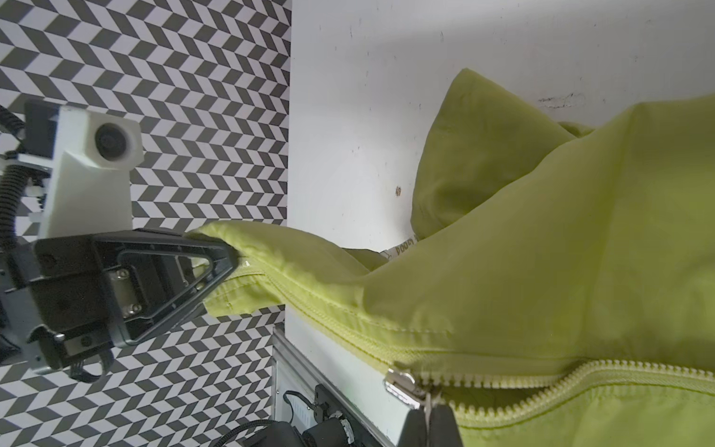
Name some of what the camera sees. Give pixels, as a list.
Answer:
- pale teeth (622, 365)
- silver zipper slider (403, 383)

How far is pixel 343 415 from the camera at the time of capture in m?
0.535

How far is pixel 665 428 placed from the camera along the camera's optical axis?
0.486ft

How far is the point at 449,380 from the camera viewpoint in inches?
4.11

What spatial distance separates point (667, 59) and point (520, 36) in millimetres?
118

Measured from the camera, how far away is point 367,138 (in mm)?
459

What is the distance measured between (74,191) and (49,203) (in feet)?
0.044

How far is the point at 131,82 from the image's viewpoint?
1.882 ft

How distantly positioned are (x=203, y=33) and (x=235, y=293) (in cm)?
54.8

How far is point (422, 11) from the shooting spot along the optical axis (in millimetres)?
378

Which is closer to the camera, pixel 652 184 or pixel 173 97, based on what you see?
pixel 652 184

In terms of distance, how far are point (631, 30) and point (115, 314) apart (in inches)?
15.43

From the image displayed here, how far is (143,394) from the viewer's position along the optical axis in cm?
65.5

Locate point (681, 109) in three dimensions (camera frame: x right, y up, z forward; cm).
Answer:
(18.1, 6.1, 15.4)

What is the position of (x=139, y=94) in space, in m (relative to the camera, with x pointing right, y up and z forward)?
(-0.338, 0.190, 0.582)

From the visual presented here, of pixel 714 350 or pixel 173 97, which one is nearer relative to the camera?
pixel 714 350

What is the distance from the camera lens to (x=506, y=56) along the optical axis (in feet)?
0.928

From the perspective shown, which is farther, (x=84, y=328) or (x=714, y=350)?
(x=84, y=328)
